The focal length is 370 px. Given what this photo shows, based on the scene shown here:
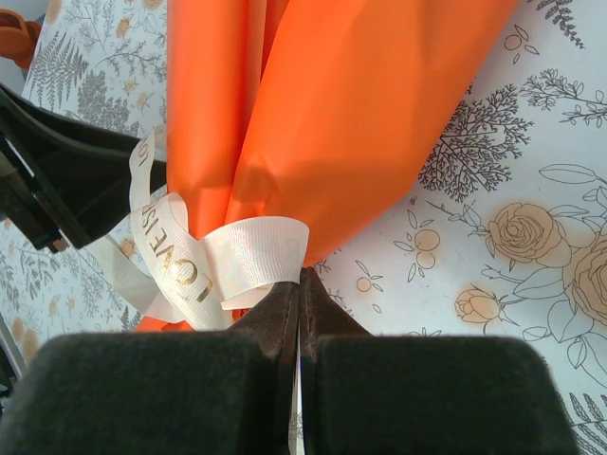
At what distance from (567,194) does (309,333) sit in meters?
0.141

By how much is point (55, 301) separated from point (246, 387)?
451 mm

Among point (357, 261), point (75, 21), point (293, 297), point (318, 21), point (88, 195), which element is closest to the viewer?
point (293, 297)

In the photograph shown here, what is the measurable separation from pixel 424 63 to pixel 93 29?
406 millimetres

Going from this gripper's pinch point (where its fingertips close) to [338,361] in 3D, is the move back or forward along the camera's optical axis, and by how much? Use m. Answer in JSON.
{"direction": "back", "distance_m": 0.115}

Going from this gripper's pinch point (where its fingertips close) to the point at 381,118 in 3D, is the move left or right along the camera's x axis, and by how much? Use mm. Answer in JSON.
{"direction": "right", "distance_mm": 32}

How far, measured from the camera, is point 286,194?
0.153m

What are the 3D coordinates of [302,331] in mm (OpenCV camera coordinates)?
(-1, 25, 87)

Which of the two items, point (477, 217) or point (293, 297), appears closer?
point (293, 297)

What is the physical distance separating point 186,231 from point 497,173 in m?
0.142

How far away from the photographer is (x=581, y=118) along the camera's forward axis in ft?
0.519

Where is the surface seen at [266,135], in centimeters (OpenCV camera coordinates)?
(-1.6, -3.7, 15.3)

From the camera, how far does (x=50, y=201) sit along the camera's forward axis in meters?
0.212

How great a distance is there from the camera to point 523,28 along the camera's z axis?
0.173 m

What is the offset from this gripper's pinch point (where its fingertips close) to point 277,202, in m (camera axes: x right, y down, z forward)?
(-0.010, -0.029, 0.006)

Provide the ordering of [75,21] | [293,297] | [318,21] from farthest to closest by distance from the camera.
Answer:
1. [75,21]
2. [318,21]
3. [293,297]

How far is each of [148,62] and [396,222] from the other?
27.9cm

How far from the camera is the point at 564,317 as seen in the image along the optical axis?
0.156 m

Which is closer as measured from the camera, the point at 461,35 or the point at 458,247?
the point at 461,35

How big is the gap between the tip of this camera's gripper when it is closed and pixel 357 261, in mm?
68

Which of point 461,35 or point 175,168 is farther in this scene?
point 175,168

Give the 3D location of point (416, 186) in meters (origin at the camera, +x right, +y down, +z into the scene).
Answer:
(0.058, -0.021, 0.195)

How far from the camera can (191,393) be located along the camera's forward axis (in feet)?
0.103

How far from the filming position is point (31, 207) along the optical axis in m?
0.216

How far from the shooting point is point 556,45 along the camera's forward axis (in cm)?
16.5

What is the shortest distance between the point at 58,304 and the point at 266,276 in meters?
0.370

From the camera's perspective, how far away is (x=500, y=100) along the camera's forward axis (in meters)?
0.176
